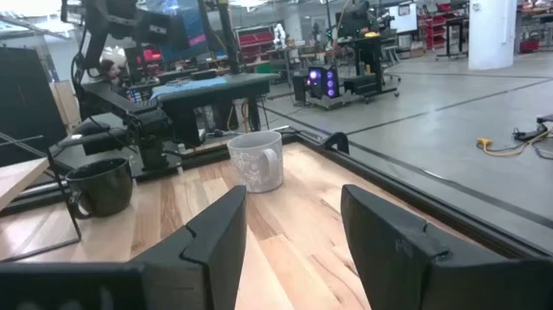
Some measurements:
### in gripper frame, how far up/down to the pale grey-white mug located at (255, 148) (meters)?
down by 0.146 m

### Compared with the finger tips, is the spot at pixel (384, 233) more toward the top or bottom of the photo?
bottom

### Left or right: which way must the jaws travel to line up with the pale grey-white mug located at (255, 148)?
left

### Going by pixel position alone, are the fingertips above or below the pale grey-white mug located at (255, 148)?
below

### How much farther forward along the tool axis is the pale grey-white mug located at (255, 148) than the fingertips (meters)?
roughly 0.408 m

